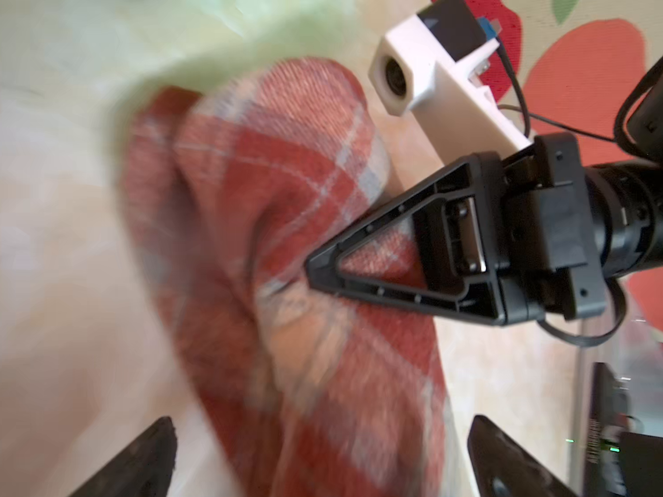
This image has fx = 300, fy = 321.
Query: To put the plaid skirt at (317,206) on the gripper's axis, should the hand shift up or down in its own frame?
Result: Up.
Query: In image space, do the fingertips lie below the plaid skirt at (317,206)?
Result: Yes.
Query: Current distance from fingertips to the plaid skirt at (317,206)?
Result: 74 millimetres.
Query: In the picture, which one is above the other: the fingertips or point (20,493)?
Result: The fingertips.
